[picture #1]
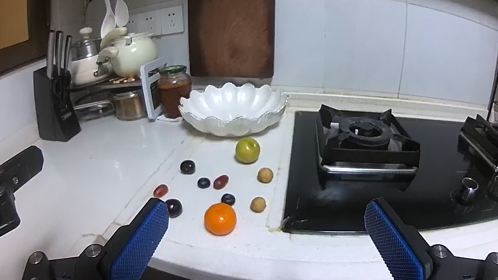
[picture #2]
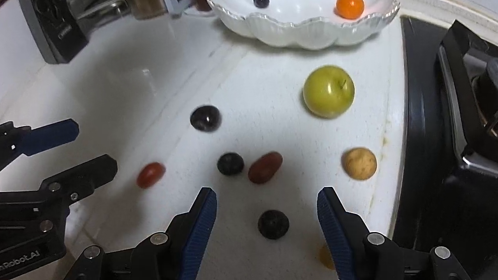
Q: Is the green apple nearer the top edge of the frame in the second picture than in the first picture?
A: Yes
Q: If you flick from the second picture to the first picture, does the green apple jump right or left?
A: Left
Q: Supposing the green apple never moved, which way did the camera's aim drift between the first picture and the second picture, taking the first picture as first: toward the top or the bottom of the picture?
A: The bottom
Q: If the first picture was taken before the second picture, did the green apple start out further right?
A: No
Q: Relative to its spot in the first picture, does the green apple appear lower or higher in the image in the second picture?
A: Higher
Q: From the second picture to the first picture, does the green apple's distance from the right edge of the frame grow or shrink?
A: Grow
